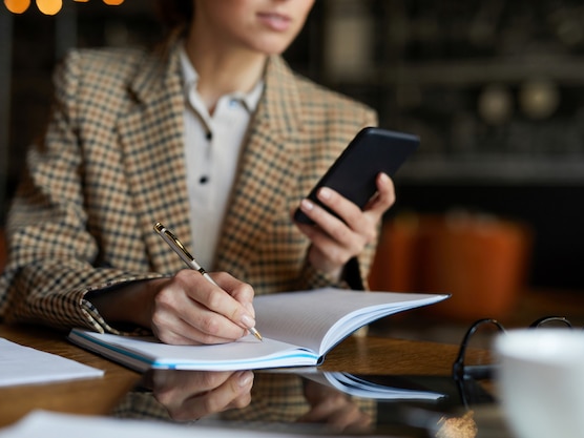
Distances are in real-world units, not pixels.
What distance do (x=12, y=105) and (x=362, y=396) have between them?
534 cm

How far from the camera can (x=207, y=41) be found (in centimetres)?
163

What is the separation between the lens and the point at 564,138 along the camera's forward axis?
18.6 ft

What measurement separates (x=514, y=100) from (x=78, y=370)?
5264mm

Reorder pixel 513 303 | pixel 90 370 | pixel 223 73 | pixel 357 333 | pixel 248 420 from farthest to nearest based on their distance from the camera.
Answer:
pixel 513 303 > pixel 223 73 > pixel 357 333 > pixel 90 370 > pixel 248 420

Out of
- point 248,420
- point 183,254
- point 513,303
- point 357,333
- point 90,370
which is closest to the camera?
point 248,420

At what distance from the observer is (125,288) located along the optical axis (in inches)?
44.4

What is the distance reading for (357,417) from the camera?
0.62m

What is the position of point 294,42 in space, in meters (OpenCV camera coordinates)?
(0.02, -1.18, 5.89)

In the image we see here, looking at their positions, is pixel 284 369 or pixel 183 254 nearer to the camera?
pixel 284 369

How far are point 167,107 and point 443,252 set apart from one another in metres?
3.68

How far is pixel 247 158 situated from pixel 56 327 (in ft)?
1.75

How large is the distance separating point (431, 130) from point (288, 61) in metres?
1.06

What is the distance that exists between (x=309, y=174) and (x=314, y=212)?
1.27 feet

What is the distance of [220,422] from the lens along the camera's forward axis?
0.59 meters

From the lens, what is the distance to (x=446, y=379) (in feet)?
2.69

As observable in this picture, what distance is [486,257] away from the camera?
16.1ft

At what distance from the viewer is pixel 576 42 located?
5.63 m

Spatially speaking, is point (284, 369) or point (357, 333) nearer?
point (284, 369)

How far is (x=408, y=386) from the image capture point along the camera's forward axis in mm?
768

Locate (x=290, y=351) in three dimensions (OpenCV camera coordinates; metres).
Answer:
(0.00, 0.13, 0.88)

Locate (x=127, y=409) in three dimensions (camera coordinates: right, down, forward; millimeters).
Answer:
(-120, 138, 639)

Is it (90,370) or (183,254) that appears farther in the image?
(183,254)
